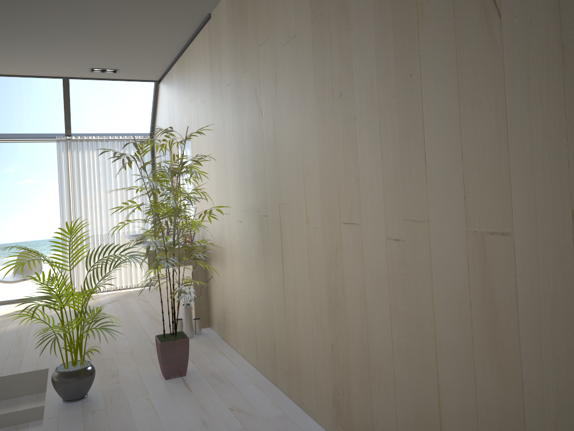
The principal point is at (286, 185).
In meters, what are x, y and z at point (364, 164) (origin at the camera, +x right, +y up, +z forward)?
(0.33, 0.09, 2.12)

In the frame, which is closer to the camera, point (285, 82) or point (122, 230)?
point (285, 82)

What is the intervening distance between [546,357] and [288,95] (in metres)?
1.89

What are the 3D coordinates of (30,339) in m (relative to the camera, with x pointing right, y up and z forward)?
(-2.36, -1.42, 4.57)

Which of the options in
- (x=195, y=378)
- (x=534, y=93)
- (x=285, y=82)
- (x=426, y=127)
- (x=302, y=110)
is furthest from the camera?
(x=195, y=378)

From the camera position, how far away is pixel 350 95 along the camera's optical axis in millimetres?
2202

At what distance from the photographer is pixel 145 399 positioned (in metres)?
3.09

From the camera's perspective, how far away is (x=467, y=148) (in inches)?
62.1

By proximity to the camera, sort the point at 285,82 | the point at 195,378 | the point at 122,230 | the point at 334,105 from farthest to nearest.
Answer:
the point at 122,230 > the point at 195,378 > the point at 285,82 > the point at 334,105

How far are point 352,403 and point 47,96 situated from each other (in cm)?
1613

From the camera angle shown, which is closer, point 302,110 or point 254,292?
point 302,110

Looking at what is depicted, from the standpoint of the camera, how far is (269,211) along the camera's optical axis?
3.15m

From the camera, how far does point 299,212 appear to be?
2.74 metres

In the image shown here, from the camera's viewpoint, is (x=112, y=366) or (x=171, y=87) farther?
(x=171, y=87)

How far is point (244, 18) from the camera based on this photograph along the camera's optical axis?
3405mm

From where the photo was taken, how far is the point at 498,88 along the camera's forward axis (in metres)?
1.46

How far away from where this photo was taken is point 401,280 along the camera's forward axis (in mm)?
1925

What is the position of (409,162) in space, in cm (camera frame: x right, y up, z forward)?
(46, 9, 185)

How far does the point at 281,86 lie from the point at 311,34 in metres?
0.44

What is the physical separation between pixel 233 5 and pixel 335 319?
2.38 metres

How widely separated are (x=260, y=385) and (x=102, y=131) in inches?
579

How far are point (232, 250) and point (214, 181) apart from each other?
687mm

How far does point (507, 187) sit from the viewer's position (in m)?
1.44
